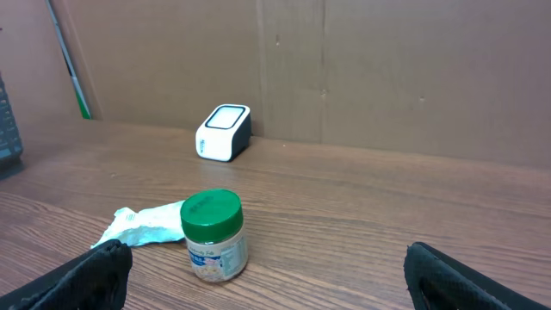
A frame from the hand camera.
The estimated depth of the point at [492, 145] from the camera is 51.8 cm.
The range from the camera to the point at [49, 127] is 87.1 cm.
In this photo, of the point at [91, 194] and the point at [489, 198], the one closer to the camera is the point at [489, 198].
In the real scene, the point at [80, 101] and the point at [492, 145] are separated by 123.5 cm, point to point.
The direct distance between the point at [436, 255] and the point at [91, 194] works out to 56.0 cm.
The depth of the point at [80, 101] exceeds that of the point at [436, 255] by 93.4 cm.
The distance from the point at [49, 127] to the point at [489, 198] is 113.9 cm.
From the lens, the point at [177, 162] is about 59.7 cm away.
